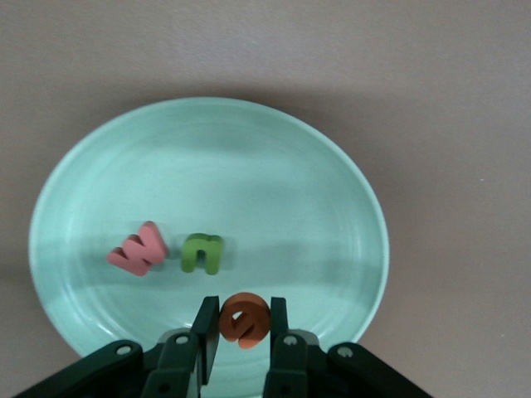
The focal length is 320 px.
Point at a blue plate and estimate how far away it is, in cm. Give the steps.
Location: (236, 170)
Opposite edges: (31, 229), (383, 220)
Apparent size = √((383 - 31)² + (229 - 220)²) = 352 px
True size ≈ 18.3 cm
Distance = focal length · true size / apparent size = 320 · 18.3 / 352 = 16.6 cm
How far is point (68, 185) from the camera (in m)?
0.162
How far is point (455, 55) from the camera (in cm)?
17.3
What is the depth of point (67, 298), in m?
0.186
